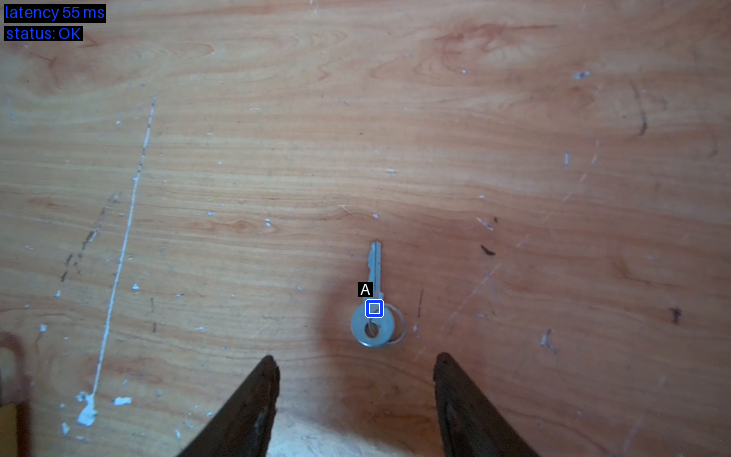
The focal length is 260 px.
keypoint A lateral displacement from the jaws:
9 mm right
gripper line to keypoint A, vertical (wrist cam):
1 mm up
